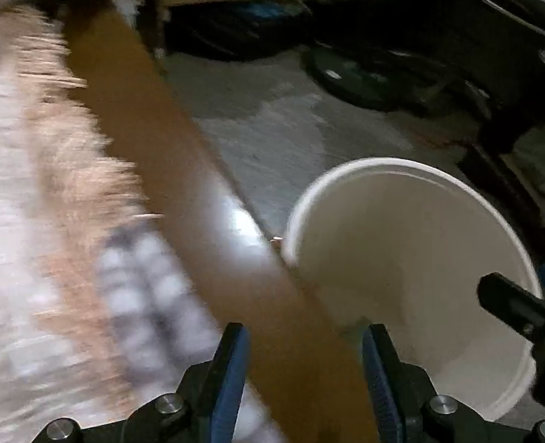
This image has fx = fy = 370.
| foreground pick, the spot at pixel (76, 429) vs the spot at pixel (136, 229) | spot at pixel (76, 429) |
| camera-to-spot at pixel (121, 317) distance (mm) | 124 |
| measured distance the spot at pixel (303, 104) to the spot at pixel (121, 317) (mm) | 914 |
